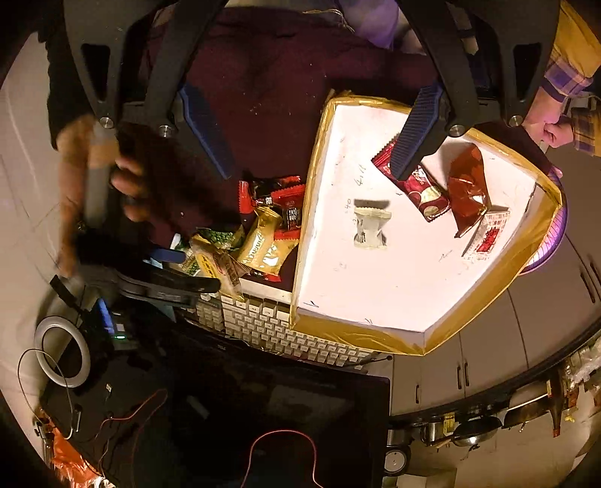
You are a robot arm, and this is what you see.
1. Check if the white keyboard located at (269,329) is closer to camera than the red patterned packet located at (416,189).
No
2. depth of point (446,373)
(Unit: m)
About 0.941 metres
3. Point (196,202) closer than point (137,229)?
No
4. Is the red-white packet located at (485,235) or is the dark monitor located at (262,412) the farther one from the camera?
The dark monitor
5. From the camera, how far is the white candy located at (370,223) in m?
About 0.202 metres
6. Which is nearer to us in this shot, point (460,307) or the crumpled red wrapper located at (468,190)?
The crumpled red wrapper located at (468,190)
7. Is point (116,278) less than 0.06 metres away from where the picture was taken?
No
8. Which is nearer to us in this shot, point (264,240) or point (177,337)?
Point (264,240)
